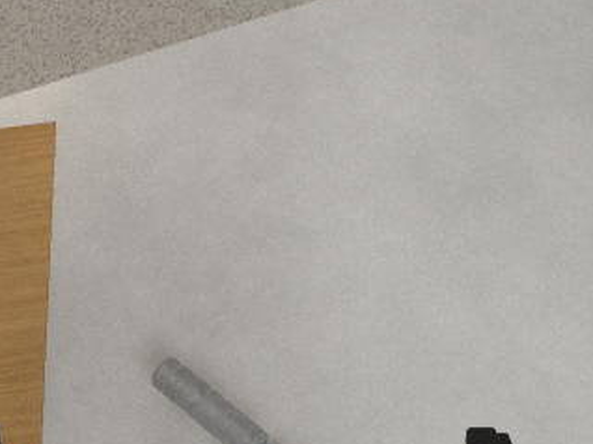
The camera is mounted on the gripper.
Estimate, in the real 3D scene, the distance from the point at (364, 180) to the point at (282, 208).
I'd say 3.3 centimeters.
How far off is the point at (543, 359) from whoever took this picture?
The point at (543, 359) sits about 24.5 centimeters away.
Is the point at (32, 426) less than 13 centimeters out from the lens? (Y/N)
N
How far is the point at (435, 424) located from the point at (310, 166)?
Around 10.4 centimeters.
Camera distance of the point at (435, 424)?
24.1 centimeters, roughly.
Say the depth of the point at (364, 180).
The camera is 27.3 centimeters from the point at (364, 180).
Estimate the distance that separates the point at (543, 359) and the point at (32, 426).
17.6 centimeters or so.
